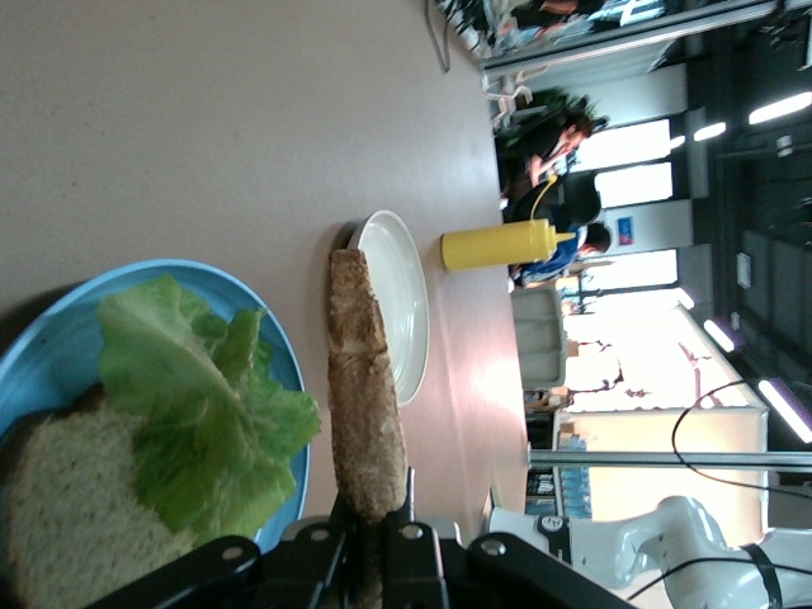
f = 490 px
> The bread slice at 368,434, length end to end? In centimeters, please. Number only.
8.4
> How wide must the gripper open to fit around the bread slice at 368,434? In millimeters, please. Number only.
18
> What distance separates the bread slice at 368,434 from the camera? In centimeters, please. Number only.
13.3
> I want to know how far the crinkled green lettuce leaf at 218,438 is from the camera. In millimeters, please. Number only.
216
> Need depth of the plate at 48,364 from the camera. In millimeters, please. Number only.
192
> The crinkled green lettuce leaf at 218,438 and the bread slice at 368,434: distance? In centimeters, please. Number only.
11.3
